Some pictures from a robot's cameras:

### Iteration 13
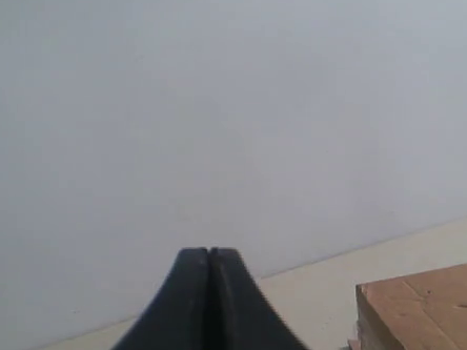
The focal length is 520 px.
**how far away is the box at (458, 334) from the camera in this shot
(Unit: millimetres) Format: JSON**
{"estimate_mm": 436}

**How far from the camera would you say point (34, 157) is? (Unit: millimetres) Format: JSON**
{"estimate_mm": 632}


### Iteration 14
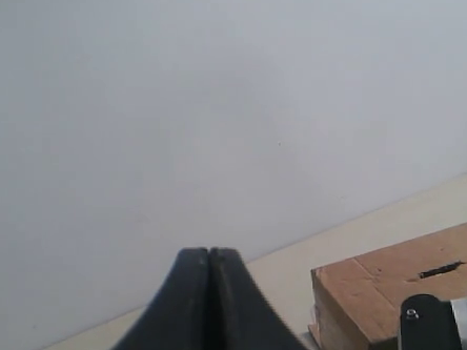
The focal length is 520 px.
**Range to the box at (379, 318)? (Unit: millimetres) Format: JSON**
{"estimate_mm": 447}

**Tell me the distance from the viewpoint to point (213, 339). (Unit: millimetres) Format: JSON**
{"estimate_mm": 98}

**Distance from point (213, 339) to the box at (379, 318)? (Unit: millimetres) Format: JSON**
{"estimate_mm": 381}

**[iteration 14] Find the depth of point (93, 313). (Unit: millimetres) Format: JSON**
{"estimate_mm": 723}

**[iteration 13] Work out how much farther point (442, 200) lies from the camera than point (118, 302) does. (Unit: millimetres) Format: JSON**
{"estimate_mm": 128}

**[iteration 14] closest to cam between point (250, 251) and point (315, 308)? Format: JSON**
{"estimate": "point (315, 308)"}

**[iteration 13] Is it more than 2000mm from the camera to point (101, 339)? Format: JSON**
{"estimate": false}

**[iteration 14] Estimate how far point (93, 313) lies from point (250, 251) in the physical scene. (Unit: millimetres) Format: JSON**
{"estimate_mm": 245}

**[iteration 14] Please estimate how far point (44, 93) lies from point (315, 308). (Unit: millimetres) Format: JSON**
{"estimate_mm": 399}

